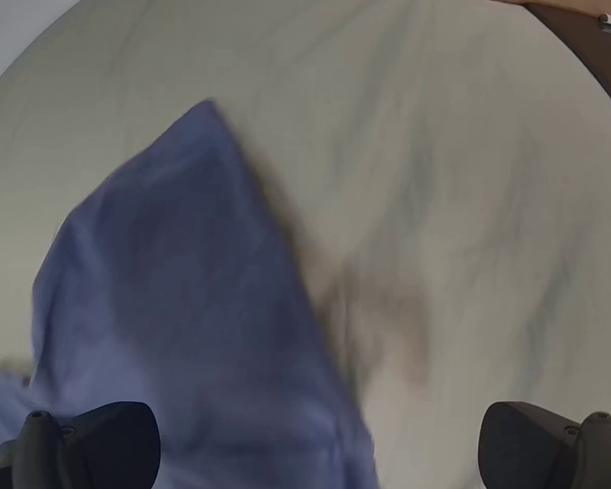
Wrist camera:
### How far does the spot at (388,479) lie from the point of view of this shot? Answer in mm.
Roughly 106 millimeters.

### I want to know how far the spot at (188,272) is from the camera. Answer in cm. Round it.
I'd say 15 centimeters.

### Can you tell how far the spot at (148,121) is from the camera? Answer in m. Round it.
0.20 meters.

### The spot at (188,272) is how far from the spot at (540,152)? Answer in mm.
Around 222 millimeters, point to point.

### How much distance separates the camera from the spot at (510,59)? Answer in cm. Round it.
17 centimeters, roughly.

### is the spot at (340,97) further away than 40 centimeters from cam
No.

